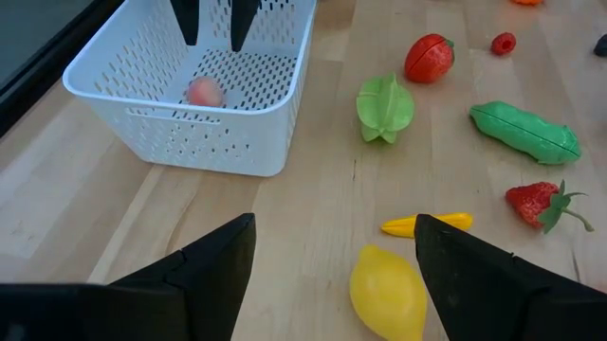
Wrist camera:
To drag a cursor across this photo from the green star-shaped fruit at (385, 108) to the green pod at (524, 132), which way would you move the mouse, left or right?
Right
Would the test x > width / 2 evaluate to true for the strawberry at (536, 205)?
Yes
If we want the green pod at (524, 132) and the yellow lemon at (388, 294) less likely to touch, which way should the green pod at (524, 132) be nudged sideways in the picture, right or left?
Right
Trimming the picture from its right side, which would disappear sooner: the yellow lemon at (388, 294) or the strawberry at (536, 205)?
The strawberry
